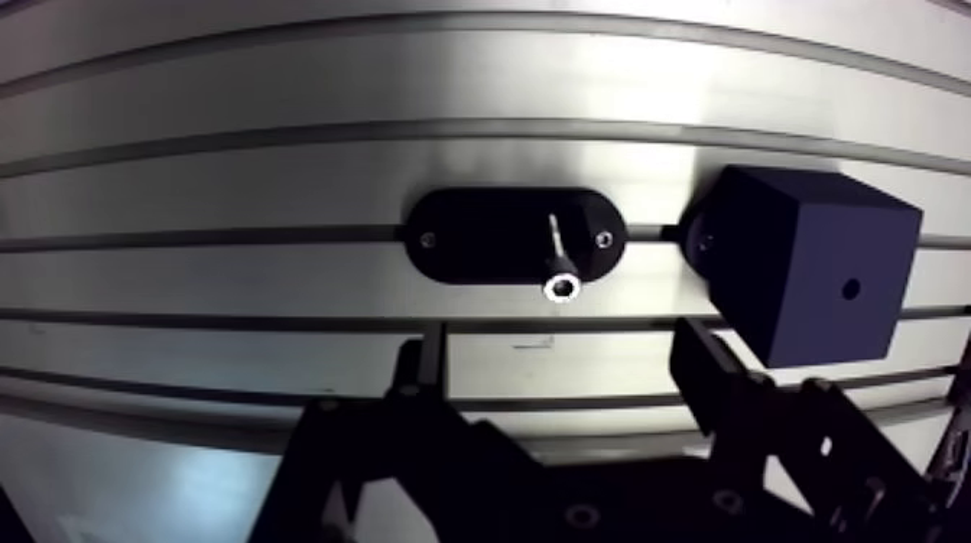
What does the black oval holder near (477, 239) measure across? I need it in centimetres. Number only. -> 4.4
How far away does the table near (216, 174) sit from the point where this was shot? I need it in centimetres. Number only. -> 25.6
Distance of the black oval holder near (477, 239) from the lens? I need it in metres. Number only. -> 0.249
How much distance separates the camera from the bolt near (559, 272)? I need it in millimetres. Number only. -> 214
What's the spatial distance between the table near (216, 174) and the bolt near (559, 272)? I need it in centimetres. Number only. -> 17.5
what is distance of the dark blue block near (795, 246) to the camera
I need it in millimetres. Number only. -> 189
